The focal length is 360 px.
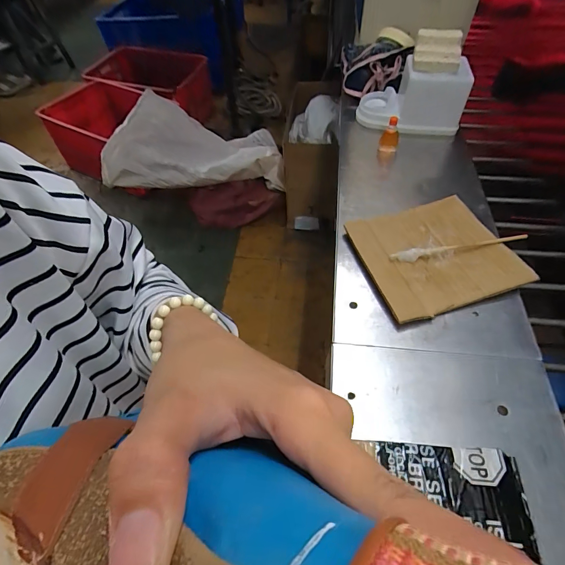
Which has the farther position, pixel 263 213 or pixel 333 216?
pixel 263 213

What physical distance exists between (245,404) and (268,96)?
2.445m

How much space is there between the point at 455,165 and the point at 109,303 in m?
0.655

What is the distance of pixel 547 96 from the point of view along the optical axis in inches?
34.07

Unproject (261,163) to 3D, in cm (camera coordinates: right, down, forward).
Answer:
(-9.5, -53.9, 162.1)

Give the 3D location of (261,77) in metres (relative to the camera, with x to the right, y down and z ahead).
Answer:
(-0.136, -1.335, 2.329)

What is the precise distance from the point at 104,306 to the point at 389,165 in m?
0.563

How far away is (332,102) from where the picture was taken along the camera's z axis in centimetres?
130.2

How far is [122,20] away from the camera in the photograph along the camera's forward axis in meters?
2.182

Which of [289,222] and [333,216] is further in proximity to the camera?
[289,222]

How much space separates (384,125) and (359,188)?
0.189 meters

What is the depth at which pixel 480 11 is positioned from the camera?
3.521 ft

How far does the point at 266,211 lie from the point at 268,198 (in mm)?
66

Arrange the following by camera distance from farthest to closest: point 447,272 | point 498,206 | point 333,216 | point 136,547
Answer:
point 333,216 → point 498,206 → point 447,272 → point 136,547

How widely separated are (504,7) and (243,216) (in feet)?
3.857

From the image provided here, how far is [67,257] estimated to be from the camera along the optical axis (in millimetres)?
223

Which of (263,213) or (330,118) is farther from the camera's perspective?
(263,213)

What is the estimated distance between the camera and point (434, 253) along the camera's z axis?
0.495 m

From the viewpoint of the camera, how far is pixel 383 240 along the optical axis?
52.0 cm

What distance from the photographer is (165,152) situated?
1.568 m

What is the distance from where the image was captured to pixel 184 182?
159.8 centimetres

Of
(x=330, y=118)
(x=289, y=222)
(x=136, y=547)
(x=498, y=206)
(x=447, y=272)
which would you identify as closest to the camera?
(x=136, y=547)

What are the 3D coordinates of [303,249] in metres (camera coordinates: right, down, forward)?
(0.096, -0.148, 1.611)
